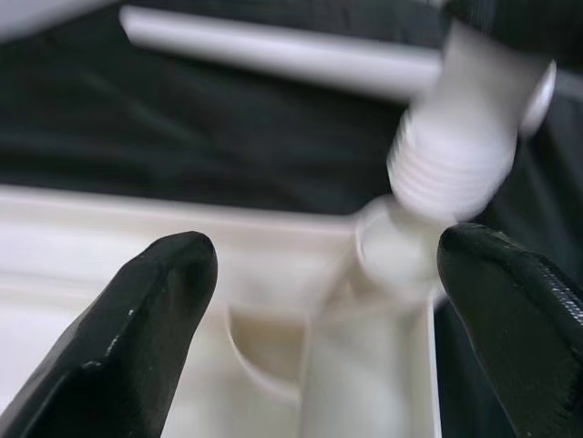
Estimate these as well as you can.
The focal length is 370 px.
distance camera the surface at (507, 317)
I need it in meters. Approximately 0.071 meters.
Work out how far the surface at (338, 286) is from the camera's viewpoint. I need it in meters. 0.180 meters from the camera.
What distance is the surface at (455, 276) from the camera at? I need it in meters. The camera is 0.094 meters from the surface at (455, 276).
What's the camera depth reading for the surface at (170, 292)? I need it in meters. Looks like 0.072 meters.
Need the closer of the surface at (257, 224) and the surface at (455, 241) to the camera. The surface at (455, 241) is nearer the lens.
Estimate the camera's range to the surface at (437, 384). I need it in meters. About 0.152 meters from the camera.
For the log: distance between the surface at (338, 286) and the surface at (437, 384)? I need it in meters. 0.059 meters
